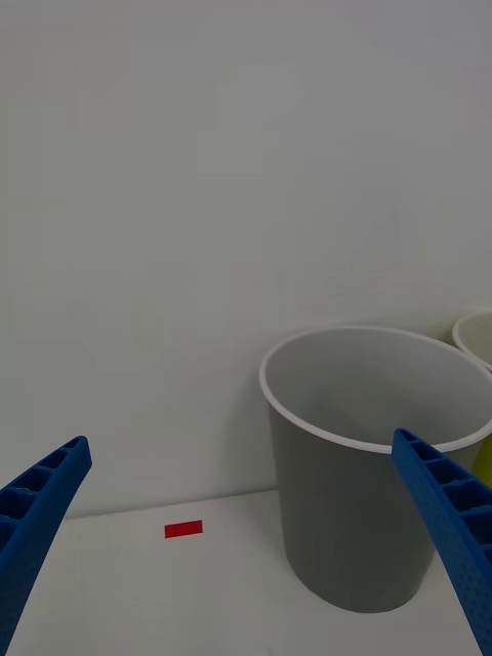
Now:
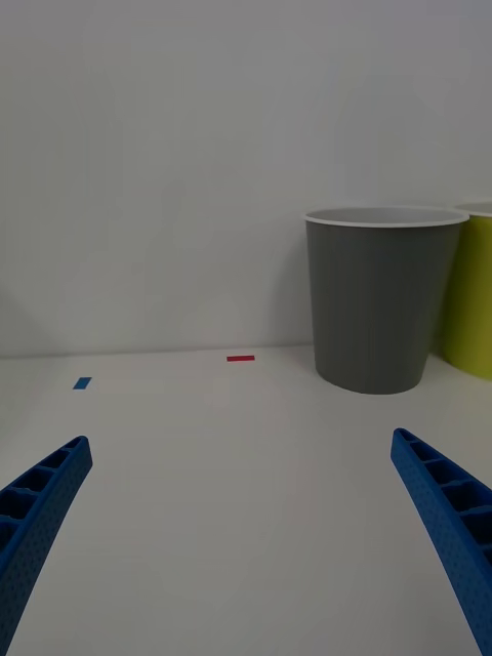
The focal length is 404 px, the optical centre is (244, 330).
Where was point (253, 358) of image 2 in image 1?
[200, 527]
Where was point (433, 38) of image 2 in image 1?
[435, 113]
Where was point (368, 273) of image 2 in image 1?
[363, 498]
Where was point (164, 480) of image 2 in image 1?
out of view
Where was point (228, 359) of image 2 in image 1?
[165, 531]
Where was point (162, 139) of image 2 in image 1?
[42, 260]
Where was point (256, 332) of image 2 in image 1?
[203, 483]
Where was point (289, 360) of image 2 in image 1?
[248, 529]
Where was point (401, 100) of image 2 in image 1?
[391, 195]
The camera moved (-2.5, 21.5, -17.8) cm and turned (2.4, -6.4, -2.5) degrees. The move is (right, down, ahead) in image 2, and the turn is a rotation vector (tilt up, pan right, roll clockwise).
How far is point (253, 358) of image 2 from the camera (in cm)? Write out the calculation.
Match in image 1: (200, 527)
Lens distortion: small
Without the rotation = (200, 527) rotated by (-2.4, 6.4, 2.5) degrees = (236, 546)
Shift in y = 546 - 358 = 188 px
Pixels from centre = 546 - 330 = 216 px
Depth = (focal length × move down - pixels from centre × move ahead) / shift = (404 × 21.5 - 216 × (-17.8)) / 188 = (8686 - (-3844.8)) / 188 = 12530.8 / 188 = 66.7 cm
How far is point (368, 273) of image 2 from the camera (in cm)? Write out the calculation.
Match in image 1: (363, 498)
Lens distortion: small
Without the rotation = (363, 498) rotated by (-2.4, 6.4, 2.5) degrees = (408, 532)
Shift in y = 532 - 273 = 259 px
Pixels from centre = 532 - 330 = 202 px
Depth = (focal length × move down - pixels from centre × move ahead) / shift = (404 × 21.5 - 202 × (-17.8)) / 259 = (8686 - (-3595.6)) / 259 = 12281.6 / 259 = 47.4 cm
